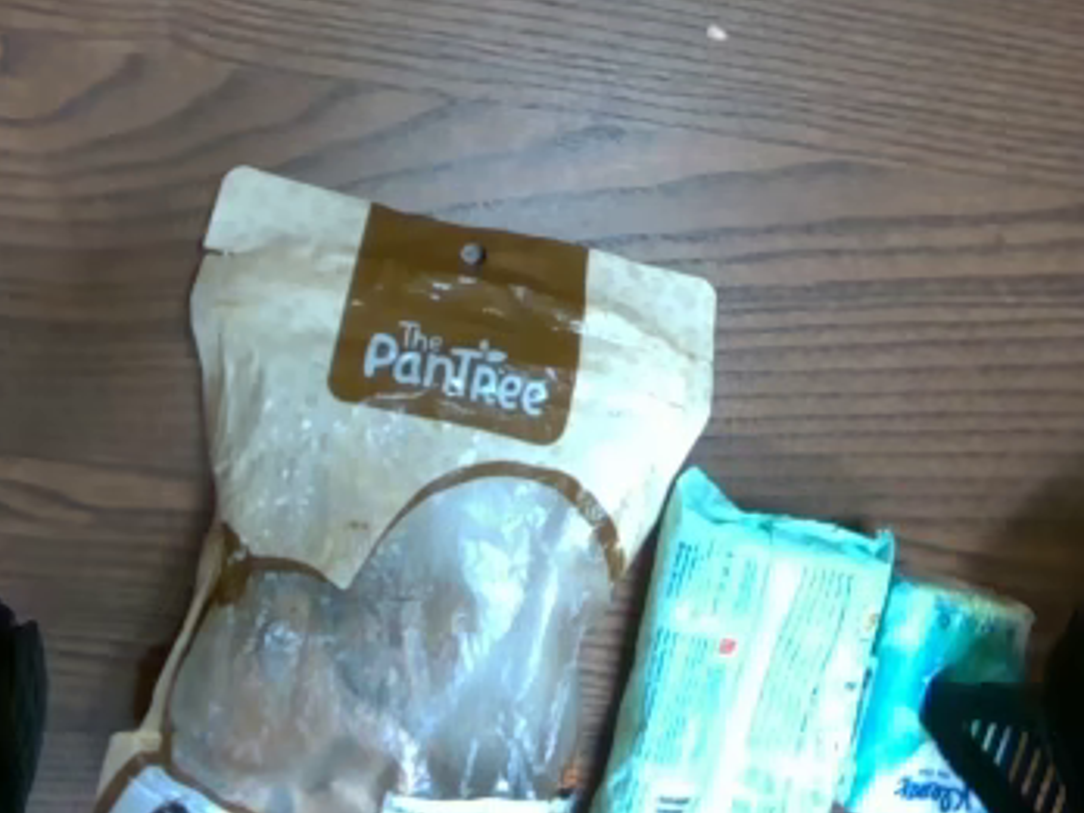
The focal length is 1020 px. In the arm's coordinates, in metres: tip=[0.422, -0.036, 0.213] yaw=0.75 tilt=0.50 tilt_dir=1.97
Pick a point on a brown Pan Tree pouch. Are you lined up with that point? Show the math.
Brown Pan Tree pouch: pixel (462, 372)
Spot straight below the gripper: (386, 428)
Error right in the image ≈ 0.021 m
Error up in the image ≈ 0.016 m
Image right, in the arm's axes = (cos(yaw), sin(yaw)) = (cos(0.75), sin(0.75)) = (0.732, 0.682)
Image up, in the arm's axes = (-sin(yaw), cos(yaw)) = (-0.682, 0.732)
Move = error right · image right + error up · image up = 0.021 · (0.732, 0.682) + 0.016 · (-0.682, 0.732) = (0.004, 0.026) m
Goal = tip + move = (0.422, -0.036) + (0.004, 0.026) = (0.426, -0.010) m
Distance to move = √(0.004² + 0.026²) = 0.026 m
Lined up (within 0.02 m)? 0.026 ≥ 0.02, so no
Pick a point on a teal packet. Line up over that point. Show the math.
Teal packet: pixel (739, 711)
Spot straight below the gripper: (386, 428)
Error right in the image ≈ 0.109 m
Error up in the image ≈ -0.089 m
Image right, in the arm's axes = (cos(yaw), sin(yaw)) = (cos(0.75), sin(0.75)) = (0.732, 0.682)
Image up, in the arm's axes = (-sin(yaw), cos(yaw)) = (-0.682, 0.732)
Move = error right · image right + error up · image up = 0.109 · (0.732, 0.682) + (-0.089) · (-0.682, 0.732) = (0.140, 0.009) m
Goal = tip + move = (0.422, -0.036) + (0.140, 0.009) = (0.562, -0.027) m
Distance to move = √(0.140² + 0.009²) = 0.140 m
Already lined up (within 0.02 m)? 0.140 ≥ 0.02, so no
